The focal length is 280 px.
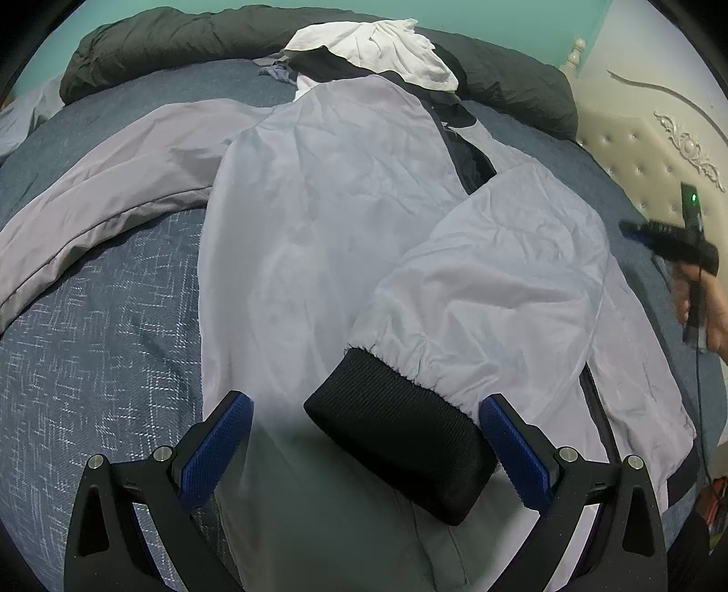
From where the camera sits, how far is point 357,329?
0.123 metres

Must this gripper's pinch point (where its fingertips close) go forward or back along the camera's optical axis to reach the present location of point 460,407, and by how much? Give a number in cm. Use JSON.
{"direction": "back", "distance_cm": 2.3}

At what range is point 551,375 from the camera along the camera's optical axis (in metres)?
0.130

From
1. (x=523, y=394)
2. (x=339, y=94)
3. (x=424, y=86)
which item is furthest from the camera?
(x=424, y=86)

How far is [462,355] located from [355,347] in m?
0.049

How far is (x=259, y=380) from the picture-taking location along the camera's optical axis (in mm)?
110

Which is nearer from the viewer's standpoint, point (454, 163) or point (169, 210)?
point (169, 210)

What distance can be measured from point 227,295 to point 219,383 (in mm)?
38

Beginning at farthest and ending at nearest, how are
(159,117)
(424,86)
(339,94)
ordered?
1. (424,86)
2. (339,94)
3. (159,117)

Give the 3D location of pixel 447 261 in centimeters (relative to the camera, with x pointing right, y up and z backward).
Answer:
(4.3, 2.6, -14.2)

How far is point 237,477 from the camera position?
9.2cm

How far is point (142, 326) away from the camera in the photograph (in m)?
0.114

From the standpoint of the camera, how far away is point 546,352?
13.6cm

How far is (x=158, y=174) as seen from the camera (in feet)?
0.429

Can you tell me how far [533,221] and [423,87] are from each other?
39.0cm

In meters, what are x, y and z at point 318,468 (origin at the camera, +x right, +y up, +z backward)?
(-0.019, -0.066, -0.102)

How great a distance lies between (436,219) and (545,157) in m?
0.563

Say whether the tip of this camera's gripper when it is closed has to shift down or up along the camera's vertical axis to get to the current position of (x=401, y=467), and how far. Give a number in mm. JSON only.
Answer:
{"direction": "down", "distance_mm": 25}

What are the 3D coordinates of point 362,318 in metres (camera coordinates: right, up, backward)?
(-0.001, -0.004, -0.126)

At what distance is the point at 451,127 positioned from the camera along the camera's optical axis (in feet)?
1.130

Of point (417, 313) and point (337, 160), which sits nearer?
point (417, 313)

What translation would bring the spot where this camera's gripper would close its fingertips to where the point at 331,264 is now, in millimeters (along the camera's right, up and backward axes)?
(-17, 58, -14)

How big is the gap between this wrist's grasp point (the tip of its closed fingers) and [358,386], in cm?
2.4

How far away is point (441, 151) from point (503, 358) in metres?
0.238

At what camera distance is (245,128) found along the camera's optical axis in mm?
183

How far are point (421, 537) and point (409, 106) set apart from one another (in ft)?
1.340

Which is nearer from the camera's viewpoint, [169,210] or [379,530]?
[379,530]
